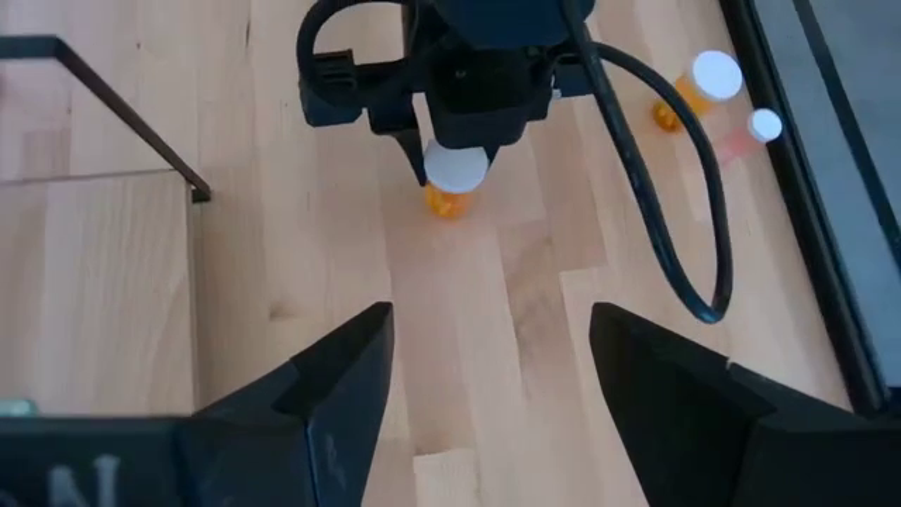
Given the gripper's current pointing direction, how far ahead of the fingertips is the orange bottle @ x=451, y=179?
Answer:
Looks like 0.222m.
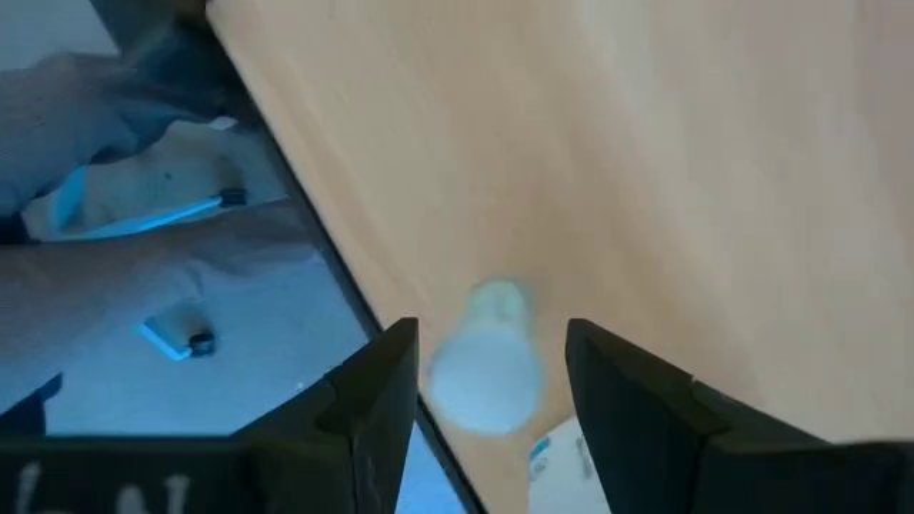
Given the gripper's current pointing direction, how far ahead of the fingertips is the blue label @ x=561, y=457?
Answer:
Looks like 0.030m.
